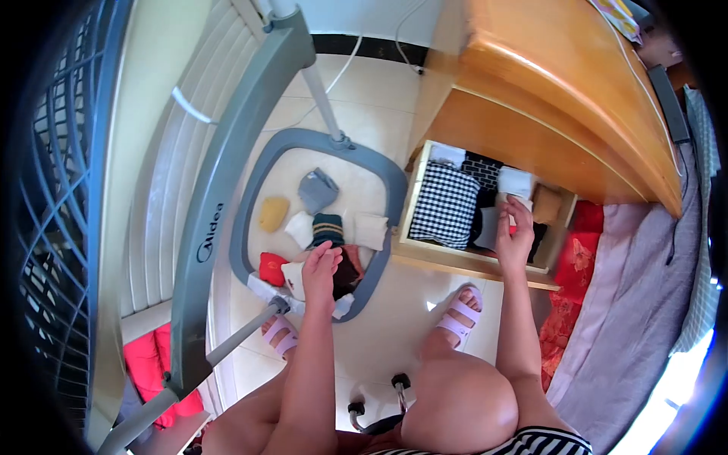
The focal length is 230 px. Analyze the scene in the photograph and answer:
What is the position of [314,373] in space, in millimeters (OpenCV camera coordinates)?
(-86, 220, 298)

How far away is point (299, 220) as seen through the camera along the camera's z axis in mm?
558

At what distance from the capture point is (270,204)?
1.800 feet

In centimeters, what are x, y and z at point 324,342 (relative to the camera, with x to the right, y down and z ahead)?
(-7.4, 18.0, 33.6)

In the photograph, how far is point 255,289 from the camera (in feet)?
1.829

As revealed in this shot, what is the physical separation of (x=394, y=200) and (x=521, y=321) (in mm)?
389

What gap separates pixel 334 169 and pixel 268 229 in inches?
9.03

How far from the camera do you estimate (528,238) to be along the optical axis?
0.329m

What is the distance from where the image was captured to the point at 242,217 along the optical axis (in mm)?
558

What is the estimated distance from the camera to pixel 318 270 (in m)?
0.390

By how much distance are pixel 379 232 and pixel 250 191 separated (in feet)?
1.170

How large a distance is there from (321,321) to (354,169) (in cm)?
38.4

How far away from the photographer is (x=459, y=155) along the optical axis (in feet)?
1.423

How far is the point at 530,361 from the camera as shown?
0.872 ft

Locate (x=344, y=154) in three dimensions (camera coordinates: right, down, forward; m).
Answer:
(-0.065, -0.184, 0.555)

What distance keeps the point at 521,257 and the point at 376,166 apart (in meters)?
0.383

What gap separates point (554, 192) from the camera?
0.448 meters
